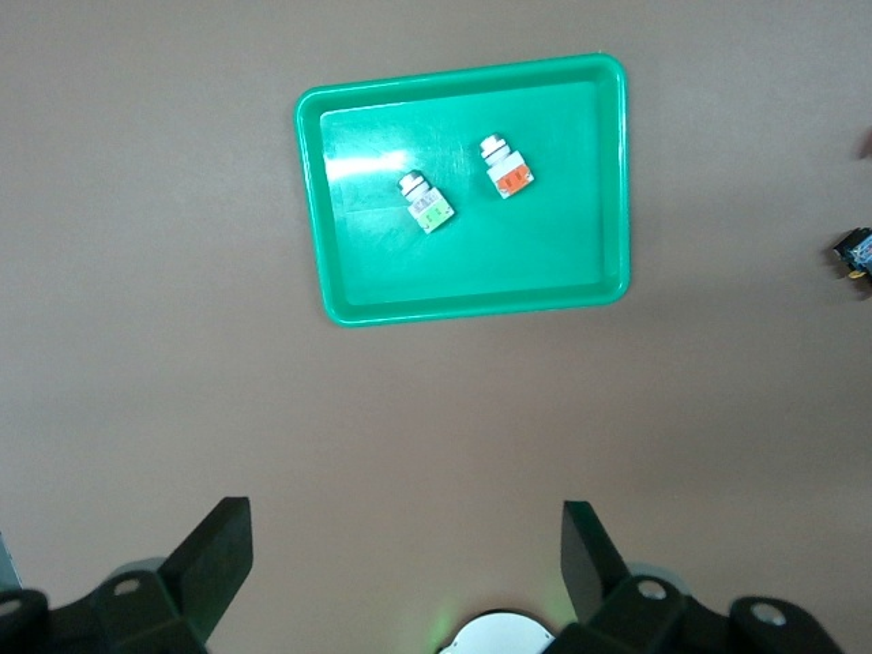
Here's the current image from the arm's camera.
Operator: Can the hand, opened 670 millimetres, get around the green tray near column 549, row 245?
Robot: Yes.
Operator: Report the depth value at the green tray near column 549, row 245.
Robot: Its depth is about 23.1 inches.
